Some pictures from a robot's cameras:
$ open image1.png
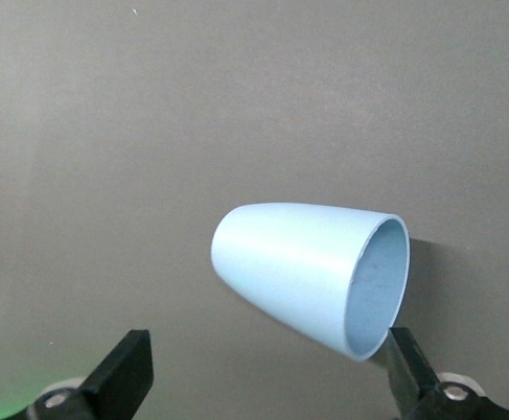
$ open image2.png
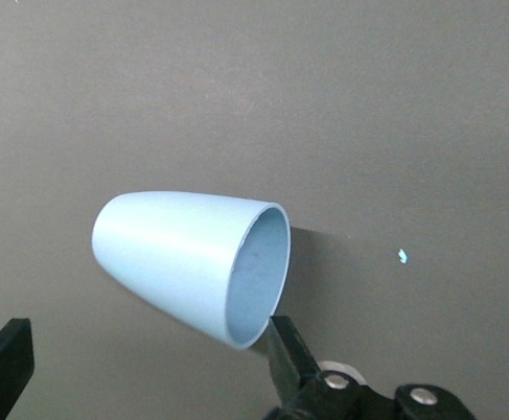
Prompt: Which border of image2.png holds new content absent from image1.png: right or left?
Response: right

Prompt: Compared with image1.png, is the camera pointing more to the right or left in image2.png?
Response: right

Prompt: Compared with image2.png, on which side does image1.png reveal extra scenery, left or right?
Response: left

